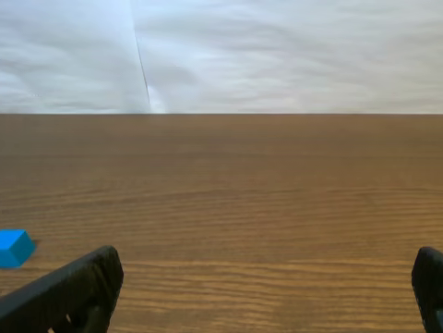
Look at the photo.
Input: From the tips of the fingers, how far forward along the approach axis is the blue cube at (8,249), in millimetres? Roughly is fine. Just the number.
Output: 143
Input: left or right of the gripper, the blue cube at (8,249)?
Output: left
